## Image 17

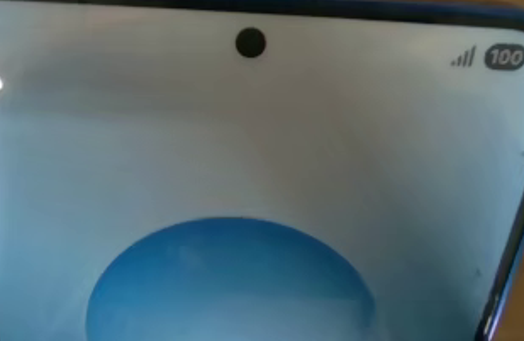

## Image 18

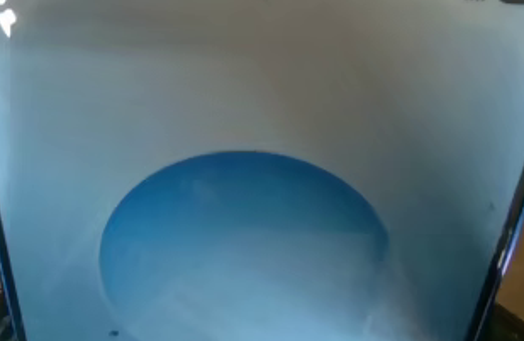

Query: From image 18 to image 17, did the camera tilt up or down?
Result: Up
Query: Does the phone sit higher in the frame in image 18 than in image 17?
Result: Yes
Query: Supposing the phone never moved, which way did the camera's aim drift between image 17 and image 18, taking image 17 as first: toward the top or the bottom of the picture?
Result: The bottom
